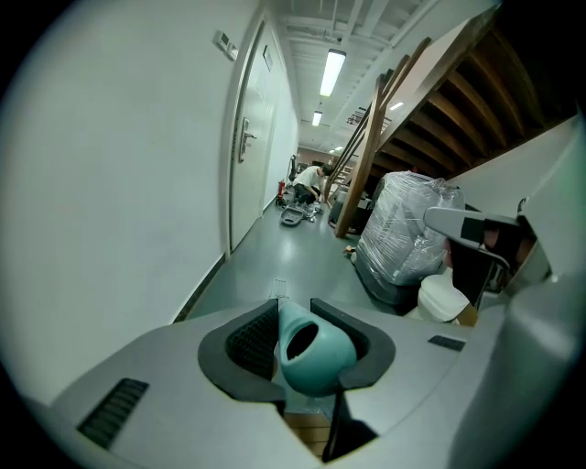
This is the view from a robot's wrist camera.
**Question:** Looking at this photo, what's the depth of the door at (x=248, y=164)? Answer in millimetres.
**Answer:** approximately 1205 mm

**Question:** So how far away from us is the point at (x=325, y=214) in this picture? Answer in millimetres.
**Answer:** approximately 3029 mm

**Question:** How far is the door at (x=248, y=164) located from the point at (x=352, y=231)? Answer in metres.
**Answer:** approximately 1.932 m

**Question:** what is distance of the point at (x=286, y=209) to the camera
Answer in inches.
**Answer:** approximately 94.5 in

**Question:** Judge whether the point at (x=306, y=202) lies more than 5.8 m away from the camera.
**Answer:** no

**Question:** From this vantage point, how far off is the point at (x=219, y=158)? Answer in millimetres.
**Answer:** approximately 747 mm

